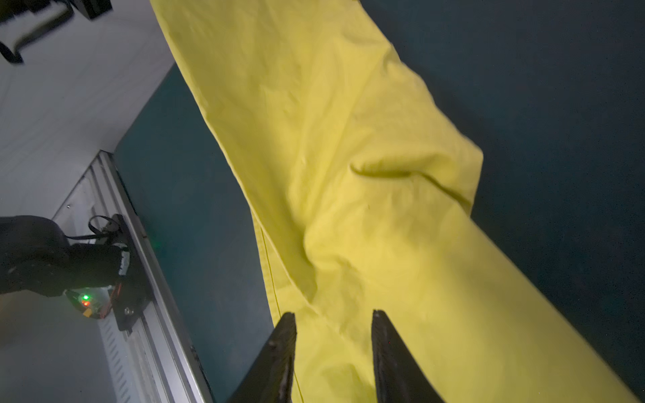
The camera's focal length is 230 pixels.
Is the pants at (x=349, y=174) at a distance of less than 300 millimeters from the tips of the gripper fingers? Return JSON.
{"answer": true}
